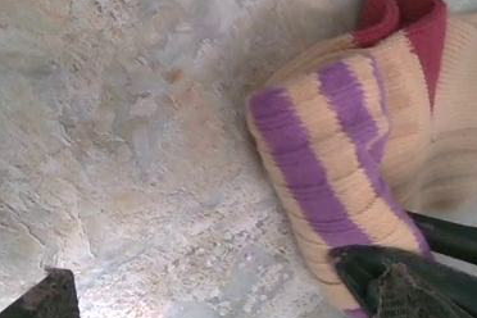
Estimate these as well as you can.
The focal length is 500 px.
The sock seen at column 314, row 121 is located 0.060 m from the end effector's fingertips.
